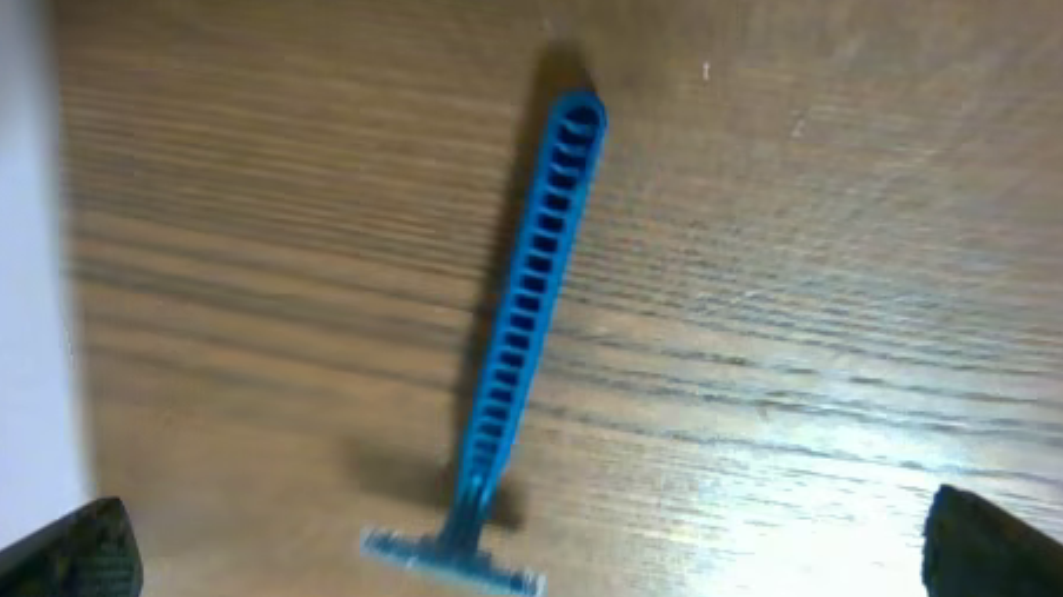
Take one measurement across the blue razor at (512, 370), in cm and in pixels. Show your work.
Real span ≈ 11.2 cm
Endpoints: (449, 578), (595, 97)
Span in the image = sqrt((595 - 449)^2 + (578 - 97)^2) = 503 px
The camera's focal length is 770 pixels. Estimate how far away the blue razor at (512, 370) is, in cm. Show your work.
Distance from the camera = focal length * real span / span in the image = 770 * 11.2 / 503 = 17.1 cm
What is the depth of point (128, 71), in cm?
16.4
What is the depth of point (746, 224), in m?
0.159
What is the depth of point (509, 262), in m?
0.167
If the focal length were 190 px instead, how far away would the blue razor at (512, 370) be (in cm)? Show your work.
Distance from the camera = focal length * real span / span in the image = 190 * 11.2 / 503 = 4.2 cm
